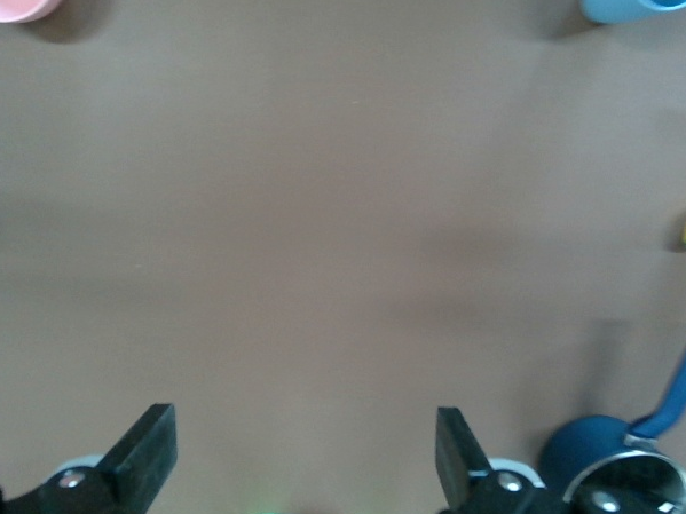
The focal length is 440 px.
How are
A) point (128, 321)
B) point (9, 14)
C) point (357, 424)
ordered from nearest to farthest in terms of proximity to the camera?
point (9, 14), point (128, 321), point (357, 424)

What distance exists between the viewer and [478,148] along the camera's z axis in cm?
52.8

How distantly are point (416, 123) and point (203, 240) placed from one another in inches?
11.64

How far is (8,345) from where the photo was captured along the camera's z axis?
0.583m

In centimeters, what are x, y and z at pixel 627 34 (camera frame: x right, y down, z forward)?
(32.2, -25.2, 49.9)

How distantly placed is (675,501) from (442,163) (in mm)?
522

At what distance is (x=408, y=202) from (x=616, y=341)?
351 millimetres

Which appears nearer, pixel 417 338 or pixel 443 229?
pixel 443 229

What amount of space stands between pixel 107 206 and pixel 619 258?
25.53 inches

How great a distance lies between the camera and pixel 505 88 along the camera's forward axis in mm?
511

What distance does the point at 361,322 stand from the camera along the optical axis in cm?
58.5

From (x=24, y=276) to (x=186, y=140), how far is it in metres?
0.278

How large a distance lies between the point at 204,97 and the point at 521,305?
472mm

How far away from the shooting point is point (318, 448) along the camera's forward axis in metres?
0.638

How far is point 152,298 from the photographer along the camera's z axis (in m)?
0.570

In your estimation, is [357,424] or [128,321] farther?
[357,424]

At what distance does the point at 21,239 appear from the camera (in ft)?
1.788

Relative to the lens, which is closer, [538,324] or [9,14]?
[9,14]

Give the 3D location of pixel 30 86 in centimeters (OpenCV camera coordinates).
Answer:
(-35.7, -19.5, 49.8)

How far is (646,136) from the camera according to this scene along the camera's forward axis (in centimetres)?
52.9

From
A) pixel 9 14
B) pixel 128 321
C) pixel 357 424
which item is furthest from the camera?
pixel 357 424

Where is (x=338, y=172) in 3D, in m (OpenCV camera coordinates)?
(-0.006, -0.102, 0.532)

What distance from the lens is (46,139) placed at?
1.686ft
